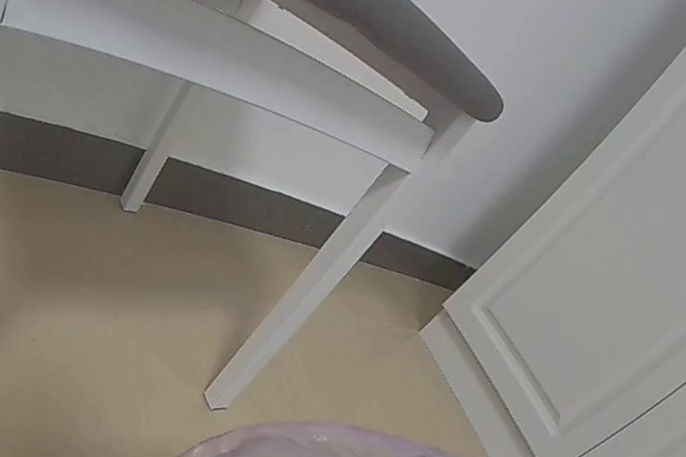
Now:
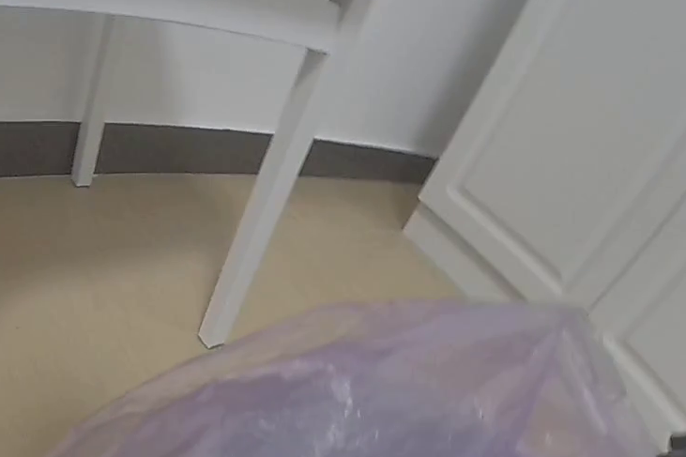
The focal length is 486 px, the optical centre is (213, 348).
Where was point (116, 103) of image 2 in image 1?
[184, 141]
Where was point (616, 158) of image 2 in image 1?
[642, 319]
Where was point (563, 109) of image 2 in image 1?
[604, 259]
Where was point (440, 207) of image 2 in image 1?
[461, 321]
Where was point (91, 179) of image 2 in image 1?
[139, 207]
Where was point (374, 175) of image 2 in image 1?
[406, 270]
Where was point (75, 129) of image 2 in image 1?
[138, 154]
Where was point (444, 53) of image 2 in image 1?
[503, 171]
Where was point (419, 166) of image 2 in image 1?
[452, 272]
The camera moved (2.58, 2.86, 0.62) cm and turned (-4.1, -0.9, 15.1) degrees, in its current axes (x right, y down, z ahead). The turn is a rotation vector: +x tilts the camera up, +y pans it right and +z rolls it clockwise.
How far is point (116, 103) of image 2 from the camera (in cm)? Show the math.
In image 1: (184, 141)
Lens distortion: too large to triangulate
Estimated depth ≈ 70.8 cm
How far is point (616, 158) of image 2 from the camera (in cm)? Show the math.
In image 1: (642, 319)
Lens distortion: too large to triangulate
Estimated depth ≈ 57.9 cm
